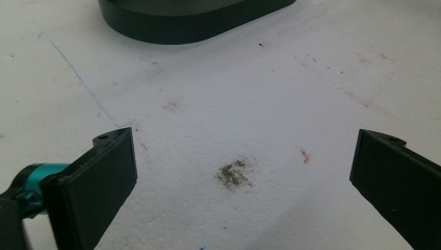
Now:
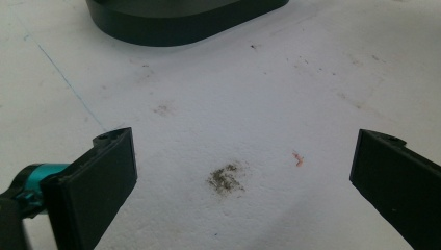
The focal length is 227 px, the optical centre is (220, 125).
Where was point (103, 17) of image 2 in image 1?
[114, 15]
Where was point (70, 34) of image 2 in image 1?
[82, 32]
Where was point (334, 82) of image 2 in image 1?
[342, 81]
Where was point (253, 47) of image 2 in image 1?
[261, 45]
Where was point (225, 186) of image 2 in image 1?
[233, 182]
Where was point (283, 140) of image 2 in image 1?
[290, 137]
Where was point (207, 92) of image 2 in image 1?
[216, 89]
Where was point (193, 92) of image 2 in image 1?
[202, 89]
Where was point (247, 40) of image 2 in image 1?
[255, 38]
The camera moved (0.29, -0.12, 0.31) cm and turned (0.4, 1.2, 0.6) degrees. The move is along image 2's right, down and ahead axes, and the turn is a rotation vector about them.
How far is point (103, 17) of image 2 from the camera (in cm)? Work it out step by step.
Same point in image 1: (114, 15)
Lens distortion: small
Without the rotation = (114, 15) rotated by (-0.4, -1.2, -0.6) degrees = (107, 17)
Shift in x = 107 − 103 = 4 px, too small to triangulate
Estimated depth ≈ 21.2 cm
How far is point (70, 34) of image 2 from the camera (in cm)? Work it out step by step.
Same point in image 1: (82, 32)
Lens distortion: small
Without the rotation = (82, 32) rotated by (-0.4, -1.2, -0.6) degrees = (75, 34)
Shift in x = 75 − 70 = 5 px, too small to triangulate
Estimated depth ≈ 22.1 cm
